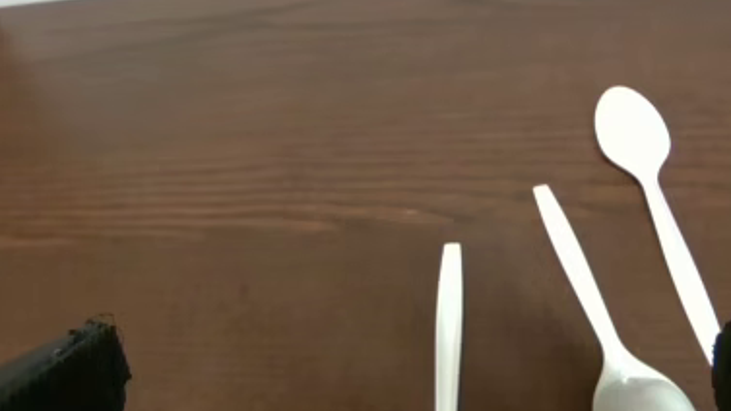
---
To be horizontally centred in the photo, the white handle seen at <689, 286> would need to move left.
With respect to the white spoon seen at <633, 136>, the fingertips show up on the left side of the frame.
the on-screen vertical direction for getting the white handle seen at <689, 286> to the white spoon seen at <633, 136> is up
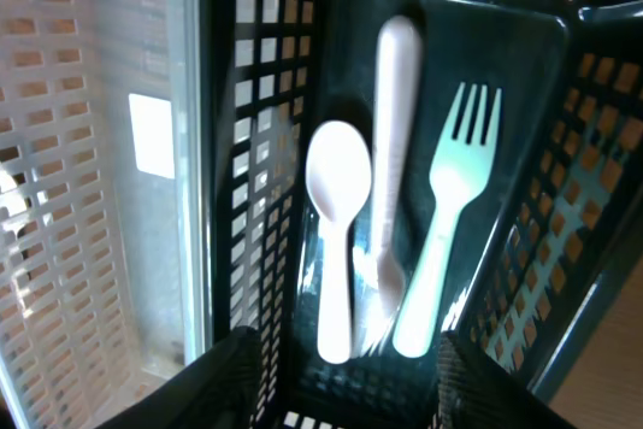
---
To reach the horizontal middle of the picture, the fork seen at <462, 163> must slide left.
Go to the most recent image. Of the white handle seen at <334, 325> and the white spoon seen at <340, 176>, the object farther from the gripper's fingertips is the white handle.
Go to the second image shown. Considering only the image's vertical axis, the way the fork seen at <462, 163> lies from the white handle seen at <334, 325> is up.
